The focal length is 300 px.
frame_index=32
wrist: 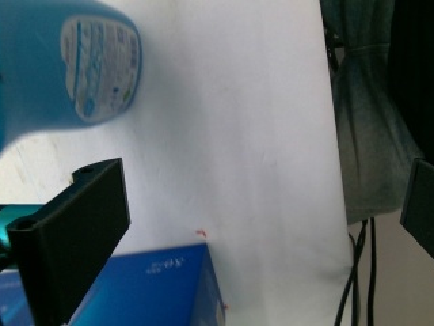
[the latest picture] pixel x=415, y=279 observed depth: 103.8 centimeters
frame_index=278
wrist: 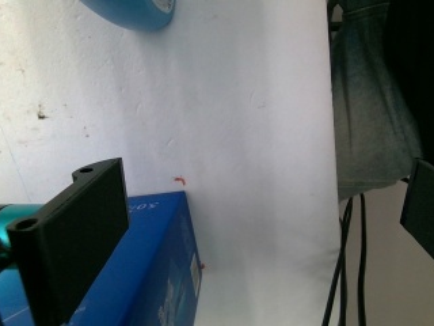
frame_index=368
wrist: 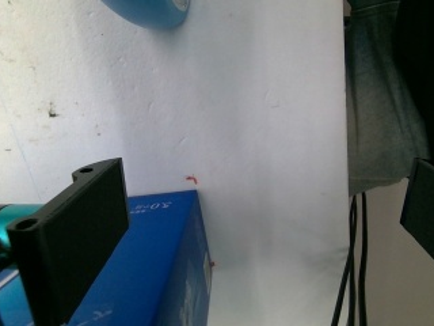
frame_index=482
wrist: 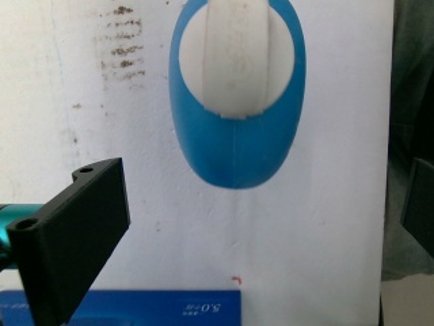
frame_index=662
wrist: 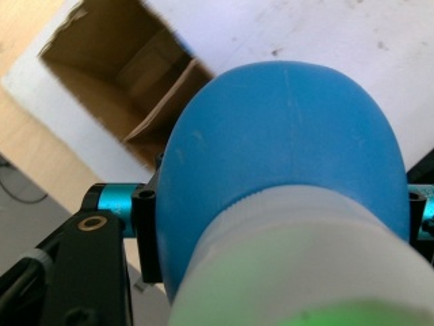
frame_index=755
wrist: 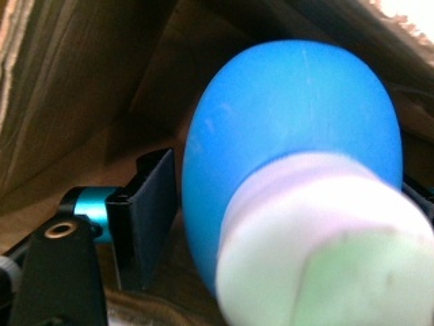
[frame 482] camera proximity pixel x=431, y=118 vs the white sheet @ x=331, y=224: The white sheet @ x=331, y=224
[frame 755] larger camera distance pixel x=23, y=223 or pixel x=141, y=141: Pixel x=141, y=141
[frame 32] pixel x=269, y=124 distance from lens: 26.3 centimeters
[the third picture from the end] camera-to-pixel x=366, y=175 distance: 26.9 centimeters
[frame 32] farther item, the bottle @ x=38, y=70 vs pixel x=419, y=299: Pixel x=419, y=299
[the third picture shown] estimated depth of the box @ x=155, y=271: 17.6 centimeters
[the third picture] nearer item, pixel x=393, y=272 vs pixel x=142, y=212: Pixel x=142, y=212
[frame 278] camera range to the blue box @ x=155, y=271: 18.1 centimeters
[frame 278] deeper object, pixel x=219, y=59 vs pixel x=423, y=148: Pixel x=423, y=148
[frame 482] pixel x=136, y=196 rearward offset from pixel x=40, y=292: 22.2 centimeters
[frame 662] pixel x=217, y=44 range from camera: 39.7 centimeters
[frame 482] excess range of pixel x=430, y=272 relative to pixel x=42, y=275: 33.4 centimeters
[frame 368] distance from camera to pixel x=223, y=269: 30.9 centimeters
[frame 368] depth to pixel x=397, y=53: 33.5 centimeters
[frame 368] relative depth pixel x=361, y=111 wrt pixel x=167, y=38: 12.5 centimeters
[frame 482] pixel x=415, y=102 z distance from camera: 35.6 centimeters
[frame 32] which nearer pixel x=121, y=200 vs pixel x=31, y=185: Pixel x=121, y=200
